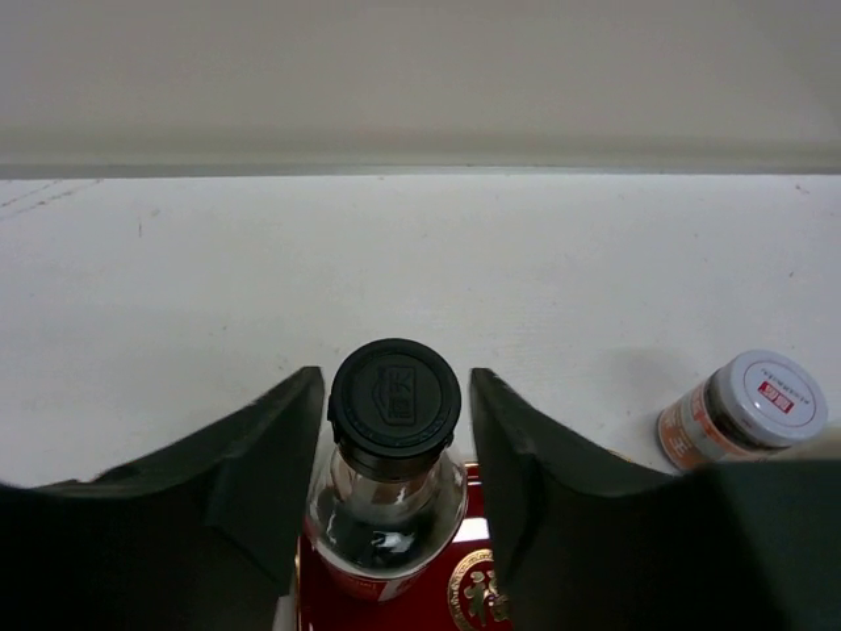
gap fingertips the tray located at 439,594:
23.4 cm
